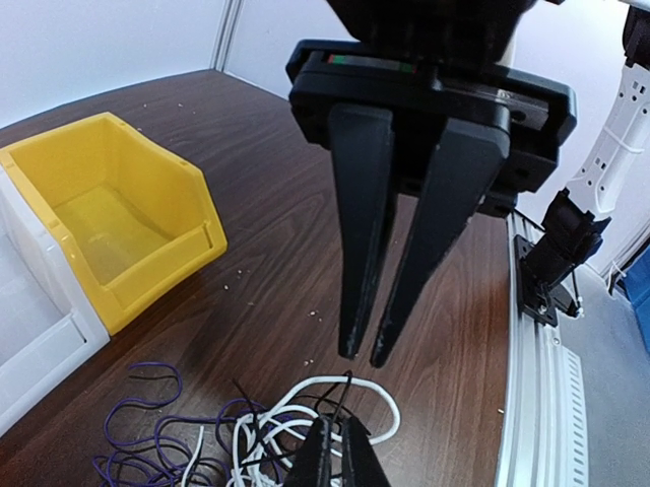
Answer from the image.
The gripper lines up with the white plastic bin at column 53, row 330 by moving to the left.
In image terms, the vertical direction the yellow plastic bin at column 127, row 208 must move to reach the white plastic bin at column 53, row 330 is down.
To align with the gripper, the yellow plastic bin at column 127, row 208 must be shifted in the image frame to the right.
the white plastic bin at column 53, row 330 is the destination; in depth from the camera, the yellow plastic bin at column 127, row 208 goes closer
